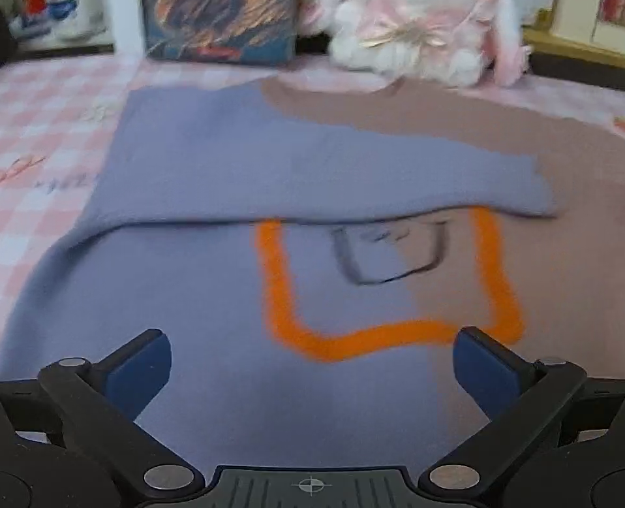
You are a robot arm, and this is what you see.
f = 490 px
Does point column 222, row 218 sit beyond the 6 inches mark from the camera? yep
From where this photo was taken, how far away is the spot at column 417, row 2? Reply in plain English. The depth is 16.2 inches.
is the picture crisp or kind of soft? it's kind of soft and a bit blurry, without much fine detail.
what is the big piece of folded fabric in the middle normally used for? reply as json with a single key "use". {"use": "wearing on the upper body"}
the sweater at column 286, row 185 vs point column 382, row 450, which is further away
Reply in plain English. The sweater at column 286, row 185 is more distant.
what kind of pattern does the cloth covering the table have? it has a pink and white checked pattern.
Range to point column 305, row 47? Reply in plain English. That's 19.7 inches.
